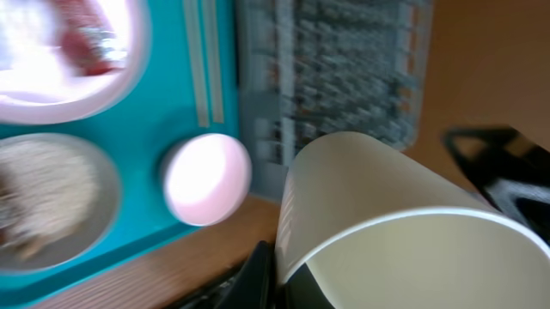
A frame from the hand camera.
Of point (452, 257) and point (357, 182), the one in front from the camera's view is point (357, 182).
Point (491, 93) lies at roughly 74.4 centimetres from the camera.
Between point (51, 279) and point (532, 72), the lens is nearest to point (51, 279).
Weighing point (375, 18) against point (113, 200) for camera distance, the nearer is point (113, 200).
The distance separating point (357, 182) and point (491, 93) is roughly 88.5 centimetres.
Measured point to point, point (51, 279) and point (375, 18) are 68.5 centimetres apart.
